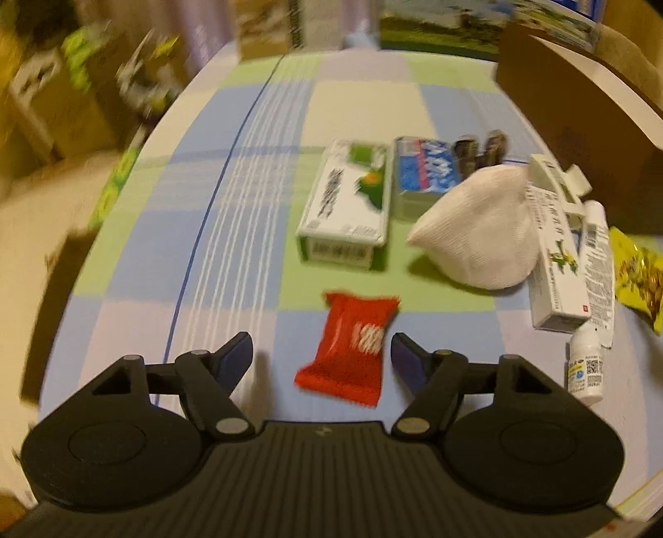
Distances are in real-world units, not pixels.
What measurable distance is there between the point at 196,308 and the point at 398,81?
394 mm

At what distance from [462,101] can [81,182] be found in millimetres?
1014

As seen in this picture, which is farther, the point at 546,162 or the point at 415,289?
the point at 546,162

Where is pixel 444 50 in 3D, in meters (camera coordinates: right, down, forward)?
(0.226, -0.407, 0.454)

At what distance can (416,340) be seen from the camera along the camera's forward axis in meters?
0.18

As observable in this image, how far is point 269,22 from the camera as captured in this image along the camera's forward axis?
1.269ft

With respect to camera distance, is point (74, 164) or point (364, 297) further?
point (74, 164)

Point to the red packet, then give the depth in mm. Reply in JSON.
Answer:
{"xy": [350, 346], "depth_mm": 167}

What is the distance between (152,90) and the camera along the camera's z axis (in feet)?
2.52

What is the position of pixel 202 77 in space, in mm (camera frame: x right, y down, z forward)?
(-206, -312, 417)

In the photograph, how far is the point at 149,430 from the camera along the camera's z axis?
5.2cm

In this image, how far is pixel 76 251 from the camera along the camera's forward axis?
1.499 feet

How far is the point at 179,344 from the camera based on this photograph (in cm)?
18.5

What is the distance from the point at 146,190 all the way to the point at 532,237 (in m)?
0.34

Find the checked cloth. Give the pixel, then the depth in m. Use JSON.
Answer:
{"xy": [232, 232], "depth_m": 0.235}

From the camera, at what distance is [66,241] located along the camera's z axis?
43.0 cm

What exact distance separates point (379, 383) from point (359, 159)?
0.17 meters

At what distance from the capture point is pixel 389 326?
18.7cm

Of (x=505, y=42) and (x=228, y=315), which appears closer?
(x=228, y=315)
